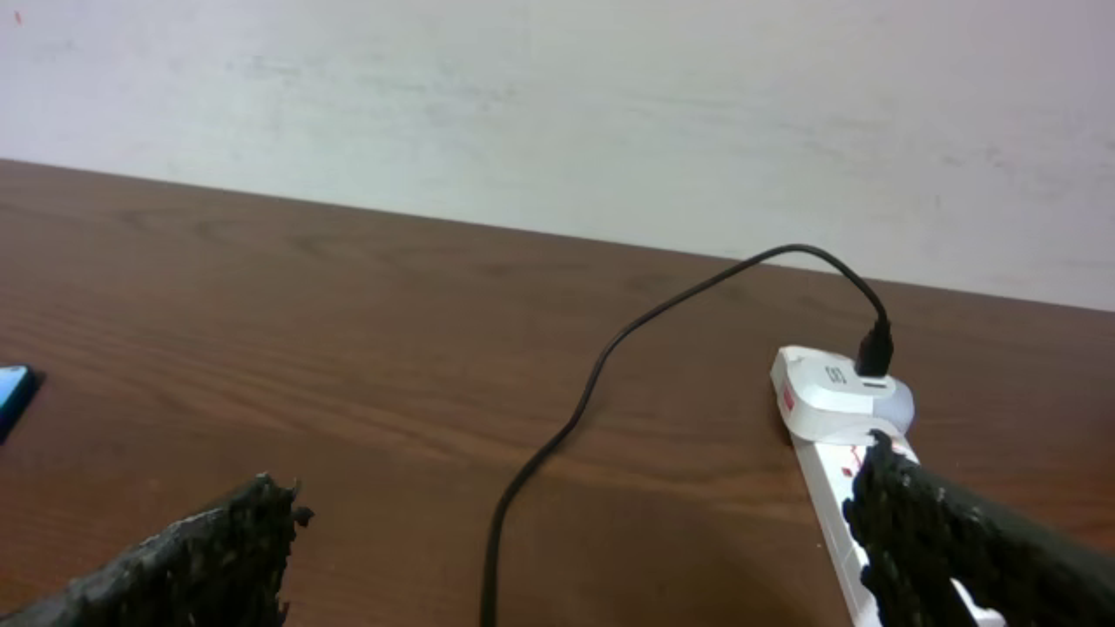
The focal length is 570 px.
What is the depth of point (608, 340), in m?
0.45
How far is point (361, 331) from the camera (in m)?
0.43
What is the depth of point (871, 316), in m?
0.51
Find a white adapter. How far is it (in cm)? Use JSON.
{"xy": [838, 403], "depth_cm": 31.3}
